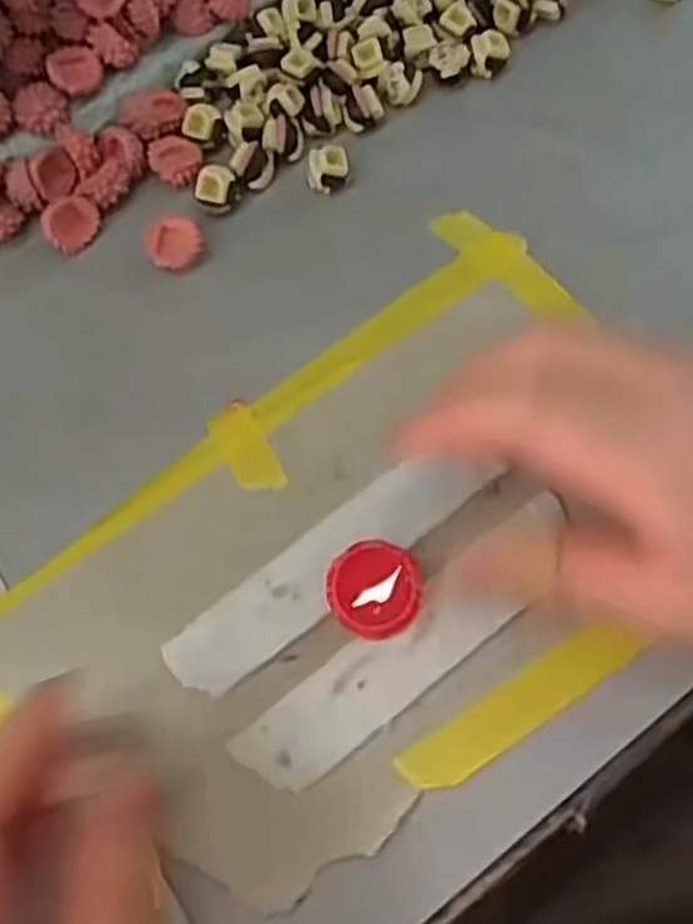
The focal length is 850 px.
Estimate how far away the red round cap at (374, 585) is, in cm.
25.6
